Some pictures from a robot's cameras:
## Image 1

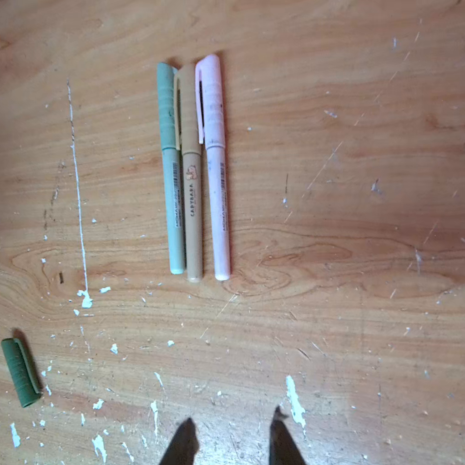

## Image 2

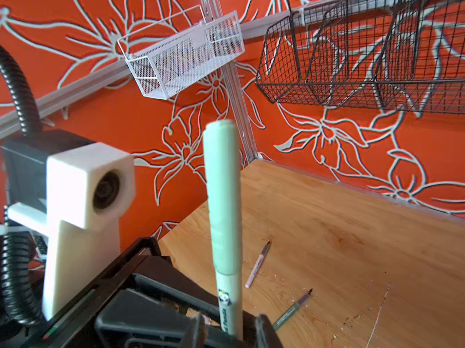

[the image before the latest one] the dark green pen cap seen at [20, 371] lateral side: Left
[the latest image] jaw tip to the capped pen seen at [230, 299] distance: 1 cm
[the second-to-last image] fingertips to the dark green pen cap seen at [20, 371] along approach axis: 13 cm
